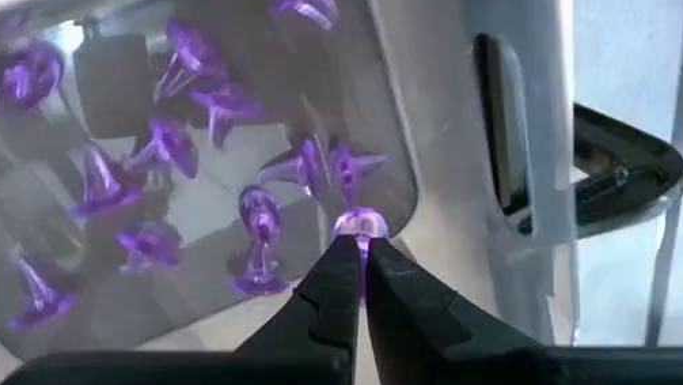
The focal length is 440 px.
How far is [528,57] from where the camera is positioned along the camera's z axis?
0.092m

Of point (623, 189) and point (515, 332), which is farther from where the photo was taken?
point (623, 189)

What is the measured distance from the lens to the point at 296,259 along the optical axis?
179 mm

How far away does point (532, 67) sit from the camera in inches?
3.67

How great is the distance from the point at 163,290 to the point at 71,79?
84 millimetres

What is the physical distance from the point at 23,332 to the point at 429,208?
0.169 m

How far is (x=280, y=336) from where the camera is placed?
61 millimetres

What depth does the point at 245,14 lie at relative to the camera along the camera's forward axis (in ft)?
0.453

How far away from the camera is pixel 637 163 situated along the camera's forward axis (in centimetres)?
18.5

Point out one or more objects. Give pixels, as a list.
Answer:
- small purple trinket [359,227]

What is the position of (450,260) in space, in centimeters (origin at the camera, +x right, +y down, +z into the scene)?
(4.9, 3.1, 20.4)

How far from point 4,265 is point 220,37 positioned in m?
0.112

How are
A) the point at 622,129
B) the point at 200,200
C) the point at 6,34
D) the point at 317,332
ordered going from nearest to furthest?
the point at 317,332 < the point at 6,34 < the point at 200,200 < the point at 622,129

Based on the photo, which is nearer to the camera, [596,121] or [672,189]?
[672,189]

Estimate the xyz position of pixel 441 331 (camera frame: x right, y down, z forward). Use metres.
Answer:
(0.014, 0.020, 0.064)

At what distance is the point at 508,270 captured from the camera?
20.7 centimetres

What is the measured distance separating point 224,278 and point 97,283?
0.155 feet

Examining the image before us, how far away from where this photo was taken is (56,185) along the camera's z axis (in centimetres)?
14.4
